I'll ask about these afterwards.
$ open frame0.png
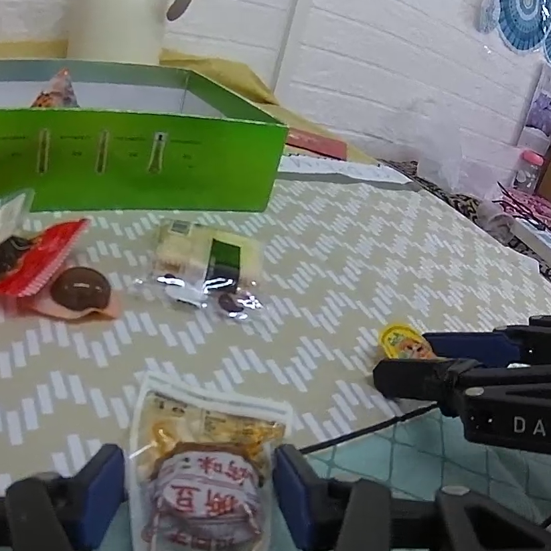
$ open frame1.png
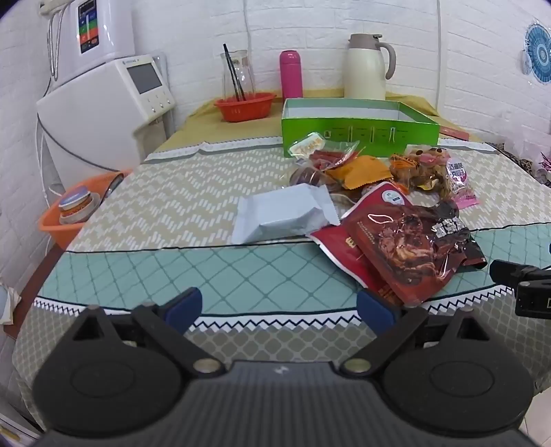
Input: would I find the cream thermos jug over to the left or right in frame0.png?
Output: left
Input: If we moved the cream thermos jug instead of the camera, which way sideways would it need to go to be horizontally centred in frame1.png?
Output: left
